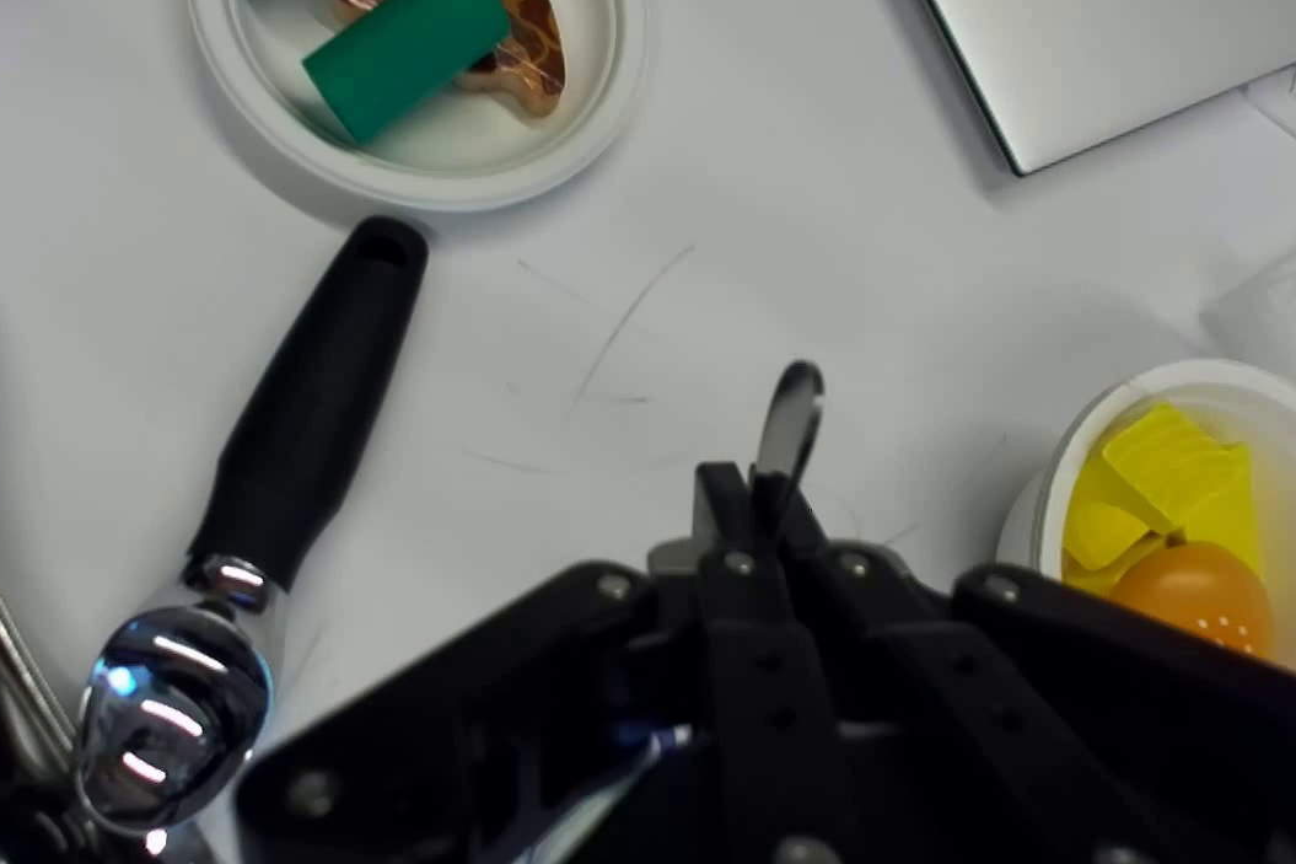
To fit around the black tool handle at pixel (x=300, y=435), the fingers should spread 3.4 centimetres.
Based on the photo, the length of the black tool handle at pixel (x=300, y=435) is estimated at 11.2 centimetres.
The straight-line distance between the black tool handle at pixel (x=300, y=435) and the white plate at pixel (x=468, y=159) is 11.4 centimetres.
The z-distance from the camera to the white plate at pixel (x=468, y=159) is 30.5 centimetres.
